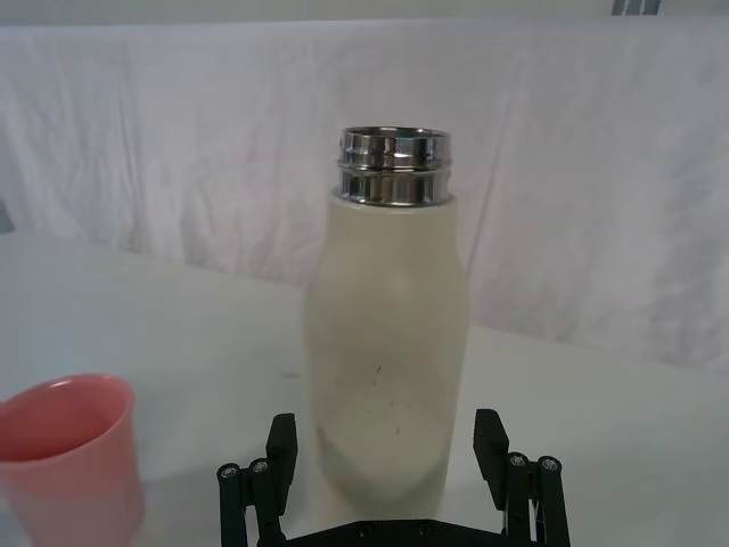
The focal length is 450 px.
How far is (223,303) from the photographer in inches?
20.77

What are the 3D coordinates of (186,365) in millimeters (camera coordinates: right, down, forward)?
(-168, 78, 414)

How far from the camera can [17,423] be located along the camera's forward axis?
23.3 cm

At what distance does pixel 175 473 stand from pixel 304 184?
0.39 meters

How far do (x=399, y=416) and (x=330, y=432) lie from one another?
0.03 m

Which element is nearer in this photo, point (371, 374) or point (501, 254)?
point (371, 374)

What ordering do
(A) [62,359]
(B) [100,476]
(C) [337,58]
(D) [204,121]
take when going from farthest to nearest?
(D) [204,121]
(C) [337,58]
(A) [62,359]
(B) [100,476]

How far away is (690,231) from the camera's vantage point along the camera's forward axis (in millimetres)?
440

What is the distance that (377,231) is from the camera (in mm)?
145

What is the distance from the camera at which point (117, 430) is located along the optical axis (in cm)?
22.1

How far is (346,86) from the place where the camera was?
0.52 metres

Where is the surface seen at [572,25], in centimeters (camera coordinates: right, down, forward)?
(19.3, -24.2, 42.1)

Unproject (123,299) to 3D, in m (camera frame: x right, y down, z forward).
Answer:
(-0.291, 0.022, 0.530)

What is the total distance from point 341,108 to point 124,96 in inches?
13.67

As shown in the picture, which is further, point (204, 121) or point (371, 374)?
point (204, 121)

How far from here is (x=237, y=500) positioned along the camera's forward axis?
0.14 m

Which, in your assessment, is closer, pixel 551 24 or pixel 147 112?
pixel 551 24

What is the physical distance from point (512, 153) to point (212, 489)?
0.41 m

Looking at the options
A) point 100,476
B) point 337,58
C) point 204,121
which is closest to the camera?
point 100,476

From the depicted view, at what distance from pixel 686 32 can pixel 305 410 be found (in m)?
0.46

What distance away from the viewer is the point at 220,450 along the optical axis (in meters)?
0.32

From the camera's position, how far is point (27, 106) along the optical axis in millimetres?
717

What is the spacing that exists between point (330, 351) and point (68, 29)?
76.2 cm
